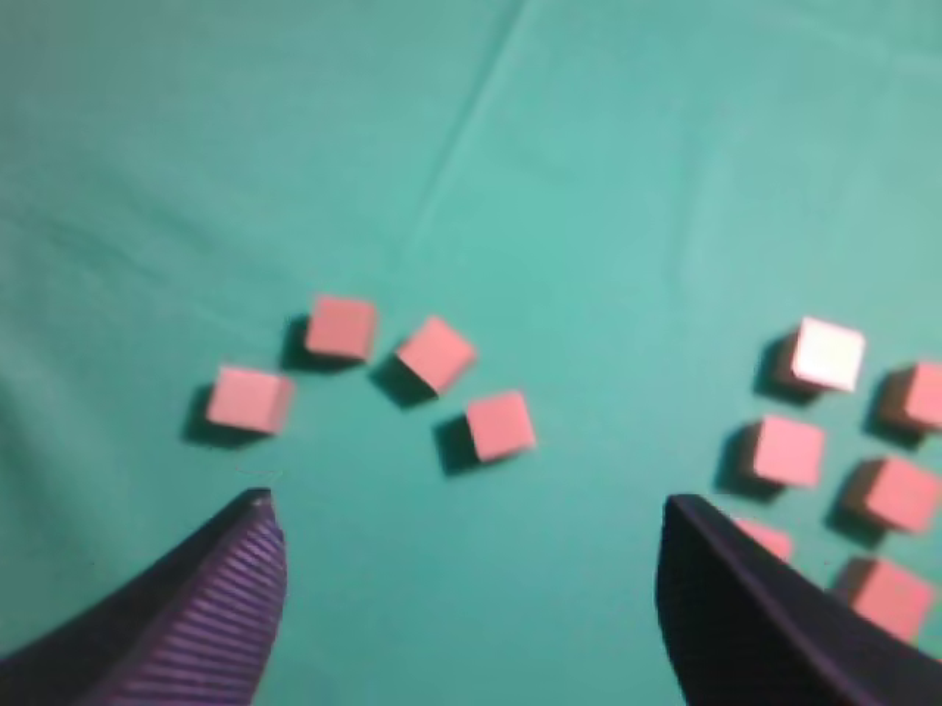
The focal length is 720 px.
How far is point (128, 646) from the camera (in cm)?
7.3
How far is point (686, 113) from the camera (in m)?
0.446
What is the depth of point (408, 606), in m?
0.374
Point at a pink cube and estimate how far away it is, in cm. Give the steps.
Location: (250, 400)
Endpoints: (214, 392), (287, 407)
Span in the image = sqrt((287 - 214)^2 + (407 - 392)^2) = 75 px
True span ≈ 3.8 cm
Distance from the camera = focal length * true span / span in the image = 720 * 3.8 / 75 = 36.5 cm
